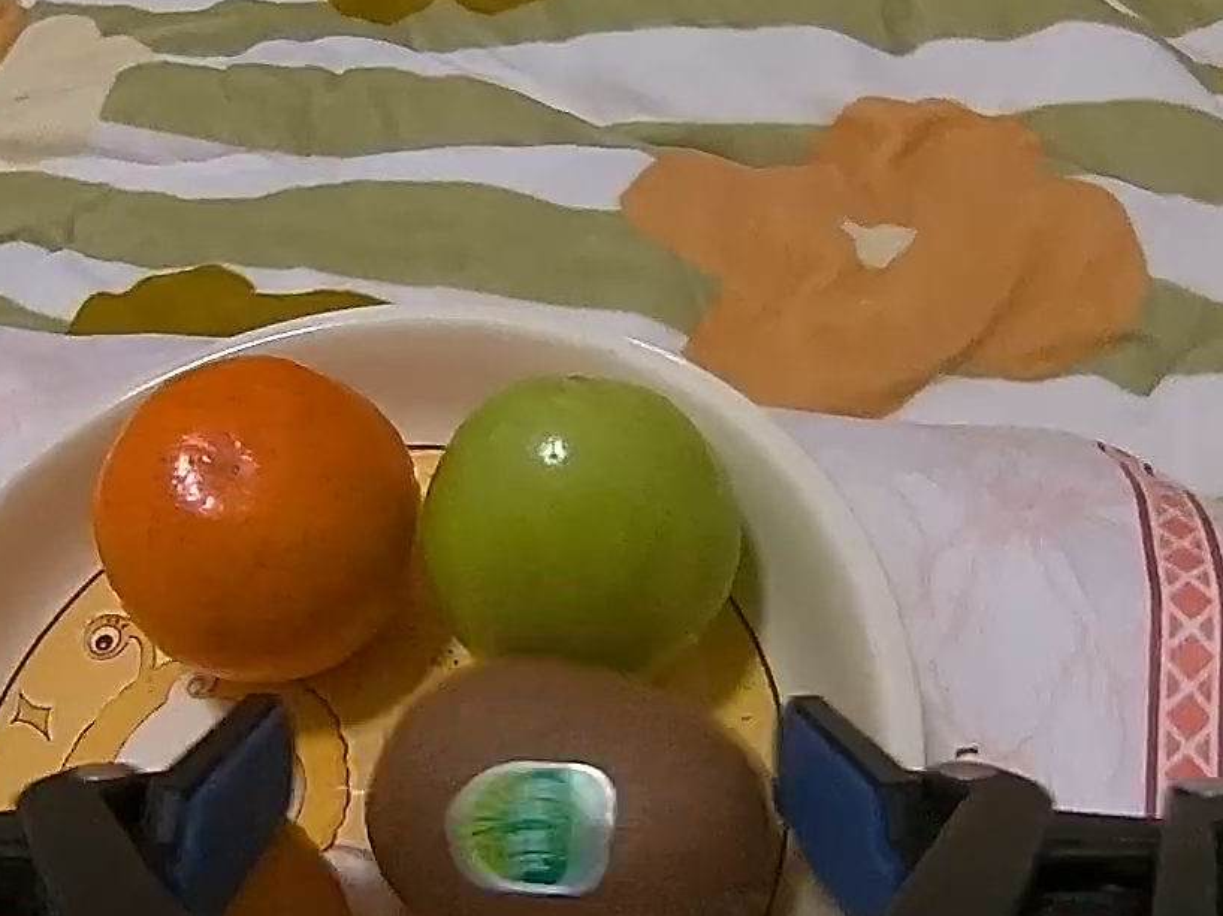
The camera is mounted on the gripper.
**Question:** If you covered the half of the photo that does show the part of the pink-and-white patterned cloth near x=1030, y=583, which half would stay visible, right or left?
**Answer:** left

**Question:** If my eyes are on the large shiny orange mandarin near x=254, y=532 and I'm where the camera is, should I glance left or right to spot the glossy green round apple?
**Answer:** right

**Question:** Which direction, right or left, would you tug the pink-and-white patterned cloth near x=1030, y=583 to get it nearer the middle of the image?
**Answer:** left

**Question:** Listing them left to right as the camera sees them, which should I name first, the large shiny orange mandarin near x=254, y=532 or the glossy green round apple?
**Answer:** the large shiny orange mandarin

